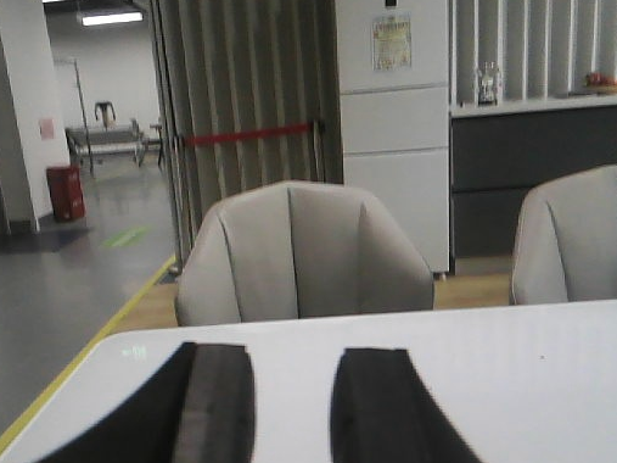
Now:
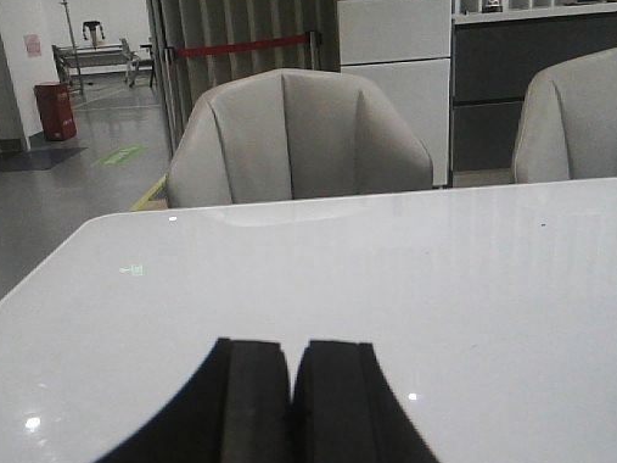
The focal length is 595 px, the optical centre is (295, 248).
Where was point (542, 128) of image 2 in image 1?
[537, 246]
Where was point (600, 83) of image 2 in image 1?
[591, 202]
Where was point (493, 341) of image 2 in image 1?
out of view
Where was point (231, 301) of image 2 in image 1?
hidden
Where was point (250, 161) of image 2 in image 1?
[256, 271]
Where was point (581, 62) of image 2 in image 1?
[572, 182]
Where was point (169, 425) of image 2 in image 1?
on the gripper
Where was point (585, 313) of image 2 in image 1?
out of view
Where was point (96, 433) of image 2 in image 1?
out of view
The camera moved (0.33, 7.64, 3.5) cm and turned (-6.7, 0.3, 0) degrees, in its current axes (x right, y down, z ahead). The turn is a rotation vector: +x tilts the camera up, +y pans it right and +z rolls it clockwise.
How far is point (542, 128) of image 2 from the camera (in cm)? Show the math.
Same point in image 1: (537, 246)
Lens distortion: small
Corrected for the turn = (537, 246) rotated by (6.7, -0.3, 0) degrees = (535, 176)
Disparity in y = 176 - 128 = 48 px
Pixels from centre = 176 - 248 = -72 px
Depth = (focal length · move down - pixels from centre · move ahead) / disparity = (595 · 7.64 - (-72) · 3.5) / 48 = (4545.8 - (-252)) / 48 = 4797.8 / 48 = 100.0 cm
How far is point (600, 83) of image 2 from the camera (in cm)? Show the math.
Same point in image 1: (591, 202)
Lens distortion: small
Corrected for the turn = (591, 202) rotated by (6.7, -0.3, 0) degrees = (592, 131)
Disparity in y = 131 - 83 = 48 px
Pixels from centre = 131 - 248 = -117 px
Depth = (focal length · move down - pixels from centre · move ahead) / disparity = (595 · 7.64 - (-117) · 3.5) / 48 = (4545.8 - (-409.5)) / 48 = 4955.3 / 48 = 103.2 cm
